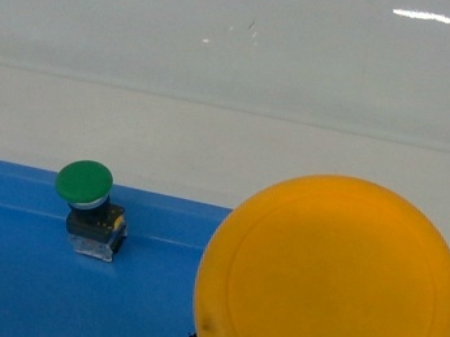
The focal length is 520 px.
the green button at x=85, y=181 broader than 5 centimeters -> No
